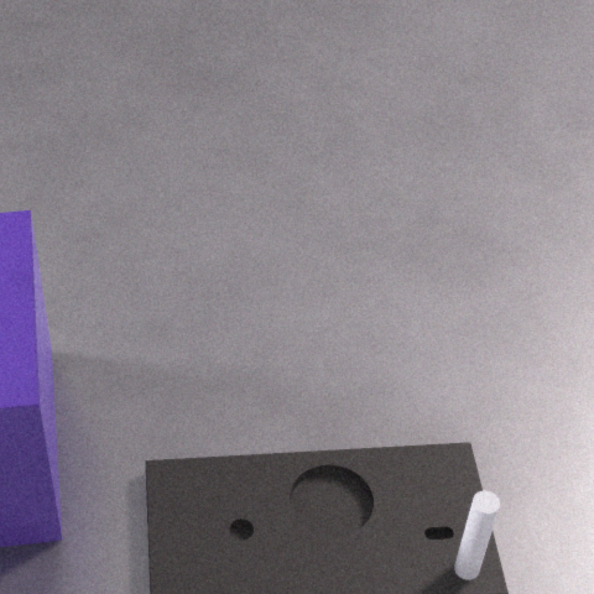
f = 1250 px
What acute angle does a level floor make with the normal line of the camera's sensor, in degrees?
48°

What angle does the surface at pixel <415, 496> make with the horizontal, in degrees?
0°

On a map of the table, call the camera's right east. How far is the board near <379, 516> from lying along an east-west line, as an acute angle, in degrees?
6°

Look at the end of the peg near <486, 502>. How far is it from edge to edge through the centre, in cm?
0.9 centimetres

